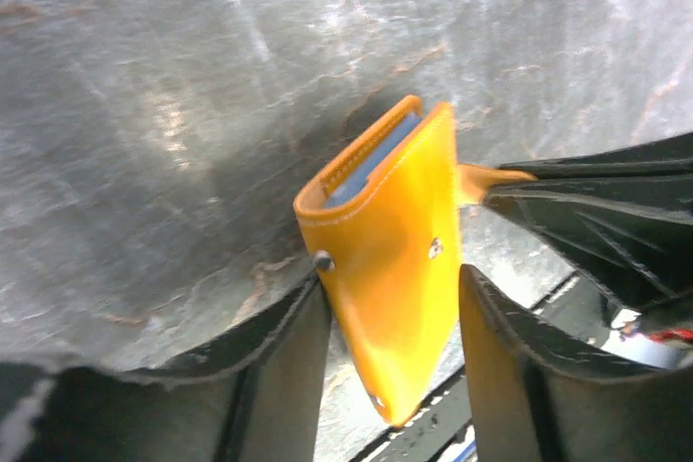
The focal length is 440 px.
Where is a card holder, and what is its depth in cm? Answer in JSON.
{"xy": [376, 209], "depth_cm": 12.6}
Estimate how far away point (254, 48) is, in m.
0.126
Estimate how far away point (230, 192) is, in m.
0.131
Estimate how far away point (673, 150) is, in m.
0.148
